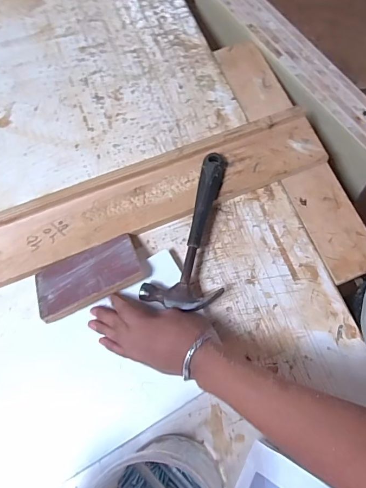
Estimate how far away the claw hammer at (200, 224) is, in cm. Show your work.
Edges: (221, 154), (148, 302)
True size across the line of sight ≈ 25.0 cm
Size in the image = √((221 - 148)² + (302 - 154)²) = 165 px
Focal length ≈ 380 px
Distance = focal length · true size / size in the image = 380 · 25.0 / 165 = 57.6 cm
